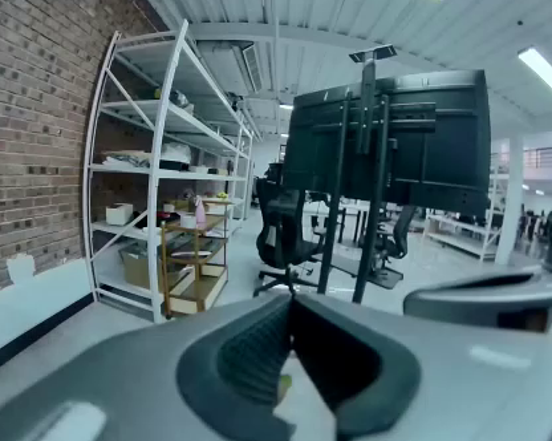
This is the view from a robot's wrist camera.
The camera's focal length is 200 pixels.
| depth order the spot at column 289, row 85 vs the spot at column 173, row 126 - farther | The spot at column 289, row 85. |
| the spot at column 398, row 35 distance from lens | 1.43 metres. |
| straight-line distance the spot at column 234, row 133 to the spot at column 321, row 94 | 2.53 metres. |
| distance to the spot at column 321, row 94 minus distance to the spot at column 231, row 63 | -0.98 metres. |
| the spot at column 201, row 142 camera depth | 2.31 metres. |
